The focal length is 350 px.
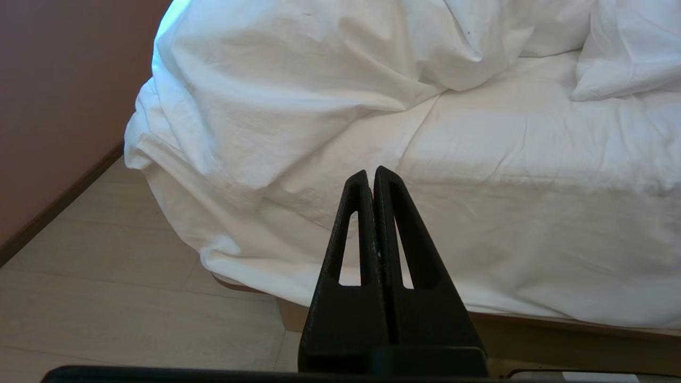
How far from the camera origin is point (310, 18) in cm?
36.2

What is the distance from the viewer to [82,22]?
1.18 metres

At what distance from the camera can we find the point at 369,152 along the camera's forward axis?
1.326 feet

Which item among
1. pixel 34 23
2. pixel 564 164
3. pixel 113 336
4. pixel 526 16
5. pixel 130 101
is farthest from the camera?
pixel 130 101

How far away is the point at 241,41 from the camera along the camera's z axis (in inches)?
15.35

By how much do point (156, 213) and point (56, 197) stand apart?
0.35m

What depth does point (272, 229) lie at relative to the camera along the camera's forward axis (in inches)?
19.93

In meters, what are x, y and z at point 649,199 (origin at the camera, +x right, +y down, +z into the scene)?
(0.333, 0.003, 0.373)

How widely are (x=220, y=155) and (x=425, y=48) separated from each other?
261 millimetres

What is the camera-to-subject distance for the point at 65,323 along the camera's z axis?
85.7 centimetres

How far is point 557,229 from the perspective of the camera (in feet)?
1.35

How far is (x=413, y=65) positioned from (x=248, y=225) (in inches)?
12.02

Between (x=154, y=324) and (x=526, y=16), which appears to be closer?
(x=526, y=16)

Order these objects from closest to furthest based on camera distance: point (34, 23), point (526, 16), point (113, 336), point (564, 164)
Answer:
point (564, 164) → point (526, 16) → point (113, 336) → point (34, 23)

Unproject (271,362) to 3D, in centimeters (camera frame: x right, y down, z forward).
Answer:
(-15.2, 36.4, 76.3)

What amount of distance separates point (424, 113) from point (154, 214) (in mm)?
1014

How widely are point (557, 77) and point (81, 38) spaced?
1436 millimetres

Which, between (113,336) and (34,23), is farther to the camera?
(34,23)

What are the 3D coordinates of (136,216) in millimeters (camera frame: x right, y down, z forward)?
(-662, 62, 1122)

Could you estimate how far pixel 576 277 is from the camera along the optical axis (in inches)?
17.50

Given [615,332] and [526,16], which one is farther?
[615,332]

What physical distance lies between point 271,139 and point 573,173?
1.096 ft

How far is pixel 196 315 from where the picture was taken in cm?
85.3
